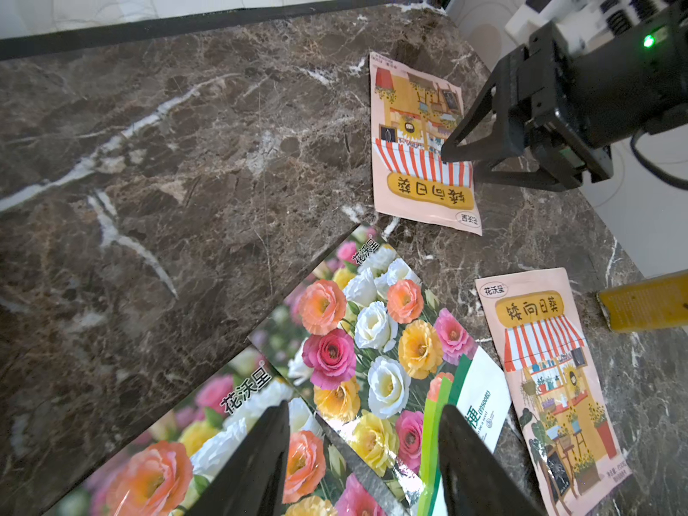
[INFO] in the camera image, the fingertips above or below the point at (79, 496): above
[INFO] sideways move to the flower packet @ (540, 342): right 15.7 cm
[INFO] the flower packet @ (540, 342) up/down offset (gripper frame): down 8.8 cm
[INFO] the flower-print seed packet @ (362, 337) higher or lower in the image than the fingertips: higher
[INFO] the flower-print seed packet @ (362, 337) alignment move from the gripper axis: right 0.2 cm; down 4.3 cm
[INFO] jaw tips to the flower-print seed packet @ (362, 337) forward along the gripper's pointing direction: 8.6 cm
